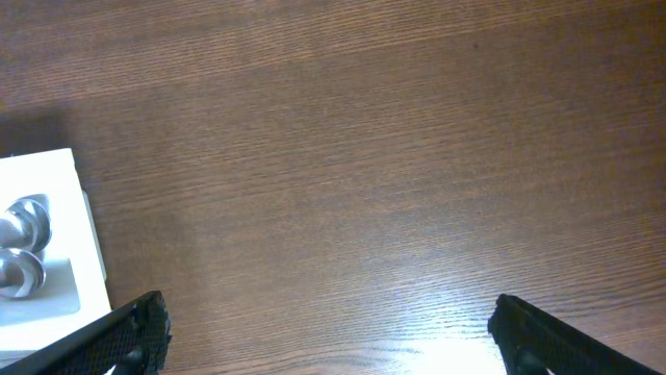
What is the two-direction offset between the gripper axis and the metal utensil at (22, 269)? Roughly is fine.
In the end effector's frame, pointing the fingers straight at the metal utensil at (22, 269) calls for a shift of 23 cm left and 9 cm down.
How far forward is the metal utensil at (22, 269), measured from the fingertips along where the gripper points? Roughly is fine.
13 cm forward.
